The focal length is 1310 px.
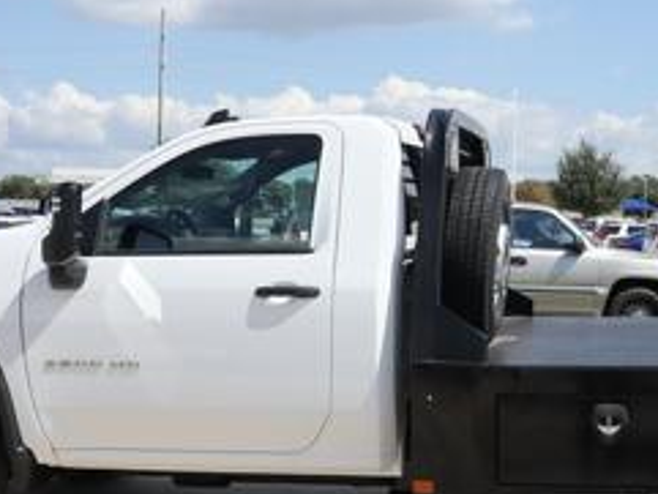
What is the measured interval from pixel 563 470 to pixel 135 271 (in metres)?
2.05

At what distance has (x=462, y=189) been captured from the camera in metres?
5.57

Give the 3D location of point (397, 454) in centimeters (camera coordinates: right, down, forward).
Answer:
(29, 90, 564)

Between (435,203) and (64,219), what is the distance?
1.56 m

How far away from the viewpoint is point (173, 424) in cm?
584

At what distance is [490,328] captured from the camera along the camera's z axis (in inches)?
216

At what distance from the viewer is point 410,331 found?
5503 millimetres

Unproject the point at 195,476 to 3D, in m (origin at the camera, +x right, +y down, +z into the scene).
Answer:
(-0.60, 1.05, 6.11)

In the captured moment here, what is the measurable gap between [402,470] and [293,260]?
3.33ft

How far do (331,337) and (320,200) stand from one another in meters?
0.60

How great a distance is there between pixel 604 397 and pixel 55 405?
7.97 ft

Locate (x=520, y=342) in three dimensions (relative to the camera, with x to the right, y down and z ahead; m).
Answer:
(0.89, 0.44, 6.03)

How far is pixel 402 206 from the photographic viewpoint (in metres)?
5.76

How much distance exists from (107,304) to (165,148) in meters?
0.73

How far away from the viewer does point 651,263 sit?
15558mm

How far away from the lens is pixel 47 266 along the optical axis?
593 centimetres

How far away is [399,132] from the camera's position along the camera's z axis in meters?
6.01

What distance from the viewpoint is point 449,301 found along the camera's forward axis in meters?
5.44
